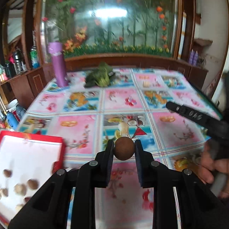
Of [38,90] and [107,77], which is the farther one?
[38,90]

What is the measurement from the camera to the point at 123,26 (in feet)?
3.212

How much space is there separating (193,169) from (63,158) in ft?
0.959

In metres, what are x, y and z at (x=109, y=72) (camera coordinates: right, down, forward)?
(-0.023, -0.175, 0.427)

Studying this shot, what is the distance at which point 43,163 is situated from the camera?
0.189 meters

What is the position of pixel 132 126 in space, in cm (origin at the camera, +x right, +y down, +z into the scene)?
(4.6, 3.0, 28.1)

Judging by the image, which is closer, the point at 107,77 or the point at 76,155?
the point at 76,155

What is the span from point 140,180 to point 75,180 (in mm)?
49

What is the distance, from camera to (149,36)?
1069 mm

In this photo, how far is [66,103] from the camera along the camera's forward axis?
1.194ft

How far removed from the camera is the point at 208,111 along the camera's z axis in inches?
12.71

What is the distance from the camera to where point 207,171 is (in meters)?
0.104

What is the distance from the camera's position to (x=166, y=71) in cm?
56.4

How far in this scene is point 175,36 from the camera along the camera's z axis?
1000mm

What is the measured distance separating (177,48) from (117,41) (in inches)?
31.70

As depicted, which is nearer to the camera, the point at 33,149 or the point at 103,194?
the point at 103,194

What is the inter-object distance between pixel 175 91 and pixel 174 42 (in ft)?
3.960
